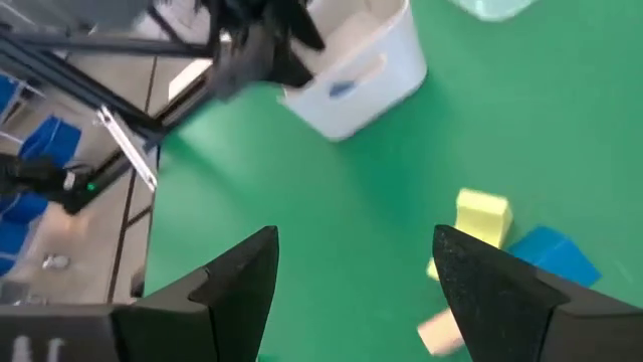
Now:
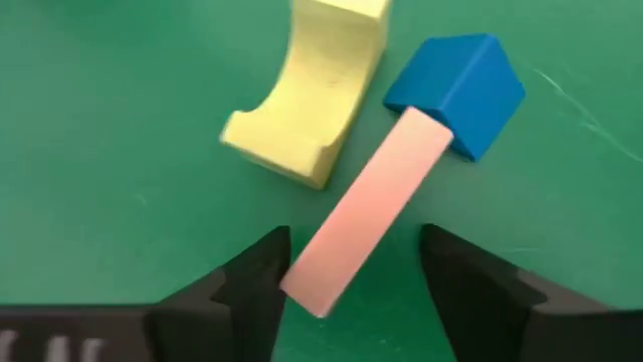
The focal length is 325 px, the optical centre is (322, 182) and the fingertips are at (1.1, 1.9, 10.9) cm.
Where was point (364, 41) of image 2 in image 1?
[495, 223]
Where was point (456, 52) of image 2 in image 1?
[548, 240]
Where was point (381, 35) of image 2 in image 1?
[504, 223]
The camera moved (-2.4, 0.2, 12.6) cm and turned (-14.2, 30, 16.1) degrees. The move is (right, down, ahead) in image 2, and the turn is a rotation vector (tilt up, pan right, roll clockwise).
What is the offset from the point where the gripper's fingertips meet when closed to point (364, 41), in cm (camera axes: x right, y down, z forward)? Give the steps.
Same point in image 1: (495, 223)
Lens distortion: small
Without the rotation = (495, 223) rotated by (14.2, -30, -16.1) degrees = (306, 119)
Shift in y = 119 - 41 = 78 px
Pixels from centre = 119 - 182 = -63 px
Depth = (focal length * move down - pixels from centre * move ahead) / shift = (325 * 0.2 - (-63) * 12.6) / 78 = (65 - (-793.8)) / 78 = 858.8 / 78 = 11.0 cm
Right of the camera = (x - centre x) * depth / focal length = (364 - 322) * 11.0 / 325 = 1.4 cm
Down from the camera = (y - centre y) * depth / focal length = (41 - 182) * 11.0 / 325 = -4.8 cm
Offset = (right, down, depth) - fingertips = (1.4, -4.8, 11.0) - (1.1, 1.9, 10.9) = (0.3, -6.7, 0.1) cm
Between the fingers? no
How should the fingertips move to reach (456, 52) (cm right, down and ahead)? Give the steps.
Same point in image 1: (548, 240)
Lens distortion: small
Without the rotation = (548, 240) rotated by (14.2, -30, -16.1) degrees = (346, 123)
Shift in x = 346 - 456 = -110 px
Pixels from centre = 346 - 322 = 24 px
Depth = (focal length * move right - pixels from centre * move ahead) / shift = (325 * (-2.4) - 24 * 12.6) / (-110) = (-780 - 302.4) / (-110) = -1082.4 / (-110) = 9.8 cm
Right of the camera = (x - centre x) * depth / focal length = (456 - 322) * 9.8 / 325 = 4.0 cm
Down from the camera = (y - centre y) * depth / focal length = (52 - 182) * 9.8 / 325 = -3.9 cm
Offset = (right, down, depth) - fingertips = (4.0, -3.9, 9.8) - (1.1, 1.9, 10.9) = (2.9, -5.8, -1.1) cm
Between the fingers? no
